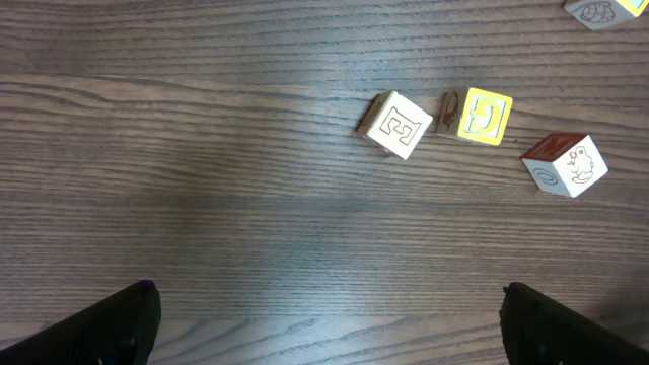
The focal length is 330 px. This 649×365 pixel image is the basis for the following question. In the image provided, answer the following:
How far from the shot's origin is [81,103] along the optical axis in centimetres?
20.1

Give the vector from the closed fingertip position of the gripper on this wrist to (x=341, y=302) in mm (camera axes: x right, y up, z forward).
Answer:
(12, -55, 148)

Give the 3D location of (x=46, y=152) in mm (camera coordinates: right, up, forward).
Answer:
(-175, 19, 203)

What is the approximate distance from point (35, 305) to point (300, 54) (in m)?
0.24

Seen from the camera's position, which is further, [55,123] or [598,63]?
[598,63]

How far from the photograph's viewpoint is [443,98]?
0.737ft

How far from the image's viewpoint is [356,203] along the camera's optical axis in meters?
0.23

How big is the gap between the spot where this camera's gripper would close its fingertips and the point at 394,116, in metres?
0.13

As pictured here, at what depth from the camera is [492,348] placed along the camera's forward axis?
26.6 cm

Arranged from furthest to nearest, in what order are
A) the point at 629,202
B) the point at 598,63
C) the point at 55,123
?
the point at 629,202 > the point at 598,63 > the point at 55,123

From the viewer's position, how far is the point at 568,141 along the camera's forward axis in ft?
0.71

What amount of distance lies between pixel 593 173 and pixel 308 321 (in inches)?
8.61

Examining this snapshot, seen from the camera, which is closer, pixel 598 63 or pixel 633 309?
pixel 598 63

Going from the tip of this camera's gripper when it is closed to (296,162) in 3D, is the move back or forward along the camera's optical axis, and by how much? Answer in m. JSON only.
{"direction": "forward", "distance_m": 0.126}

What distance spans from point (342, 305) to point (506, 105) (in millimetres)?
175

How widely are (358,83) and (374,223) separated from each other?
0.318ft

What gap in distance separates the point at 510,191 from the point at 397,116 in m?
0.12

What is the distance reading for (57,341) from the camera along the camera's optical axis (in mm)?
62

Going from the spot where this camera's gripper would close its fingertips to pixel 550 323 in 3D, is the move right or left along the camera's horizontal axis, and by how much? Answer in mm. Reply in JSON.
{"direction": "right", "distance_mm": 52}

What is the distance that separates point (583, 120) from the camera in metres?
0.24

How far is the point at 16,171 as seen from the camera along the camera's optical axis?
8.02 inches

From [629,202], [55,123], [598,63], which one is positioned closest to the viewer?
[55,123]

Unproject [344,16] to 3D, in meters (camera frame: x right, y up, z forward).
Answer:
(0.012, 0.106, 0.208)

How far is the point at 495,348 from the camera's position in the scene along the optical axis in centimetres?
26.6

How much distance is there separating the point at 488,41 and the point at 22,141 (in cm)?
30.5

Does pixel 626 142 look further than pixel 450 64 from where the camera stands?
Yes

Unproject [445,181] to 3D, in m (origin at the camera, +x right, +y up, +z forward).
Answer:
(0.086, 0.001, 0.235)
